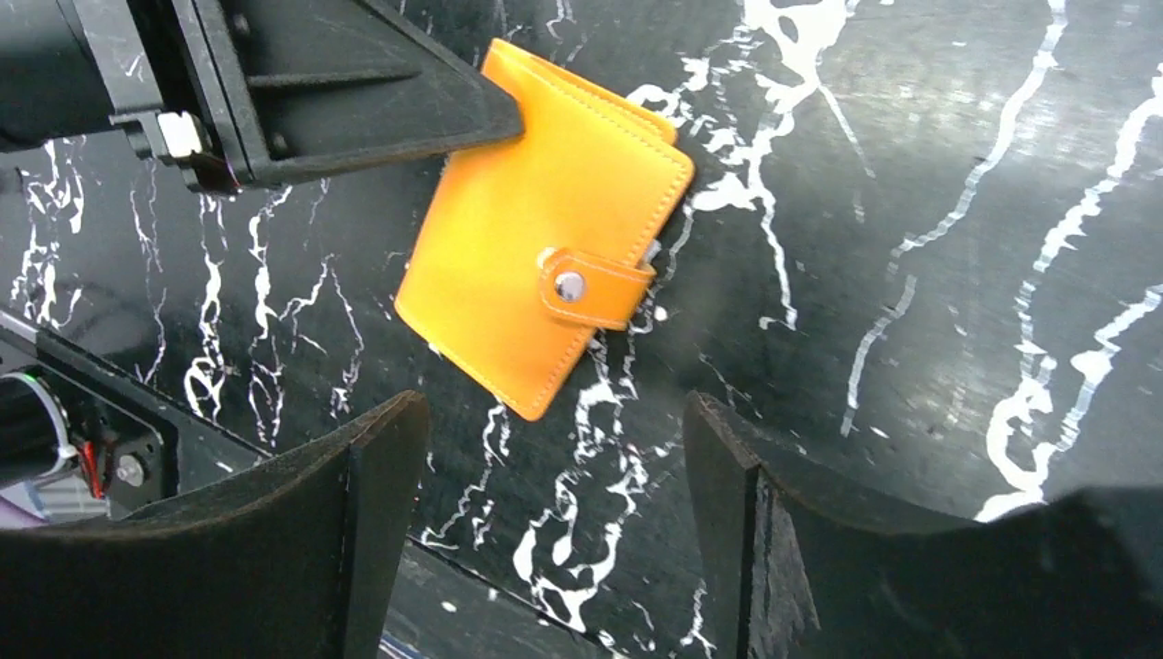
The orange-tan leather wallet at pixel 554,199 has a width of 83 mm.
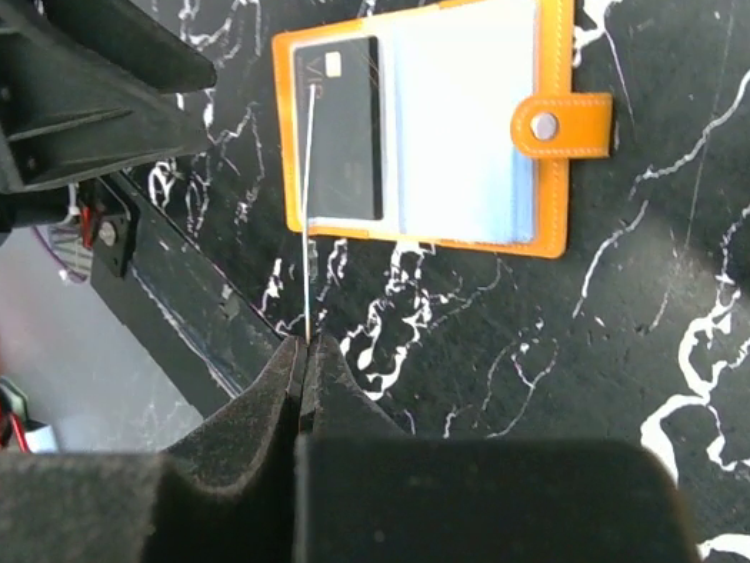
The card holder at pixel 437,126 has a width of 101 mm.
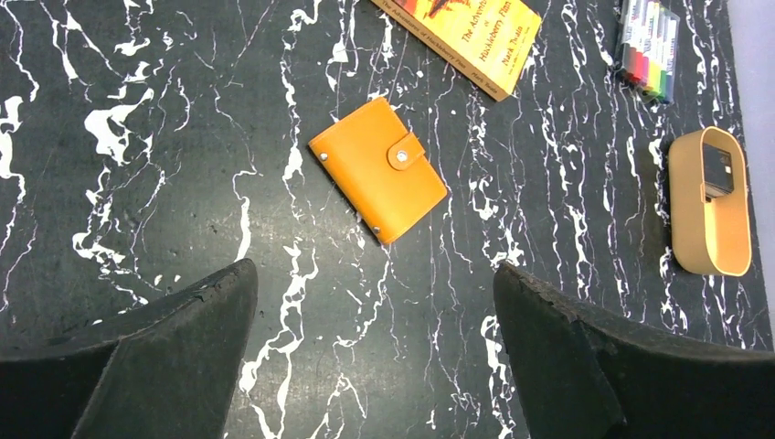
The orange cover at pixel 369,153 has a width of 102 mm.
